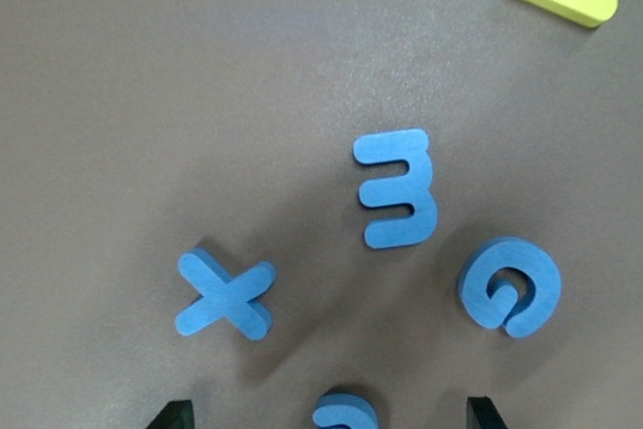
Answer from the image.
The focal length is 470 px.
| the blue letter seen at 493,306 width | 1.3 in |
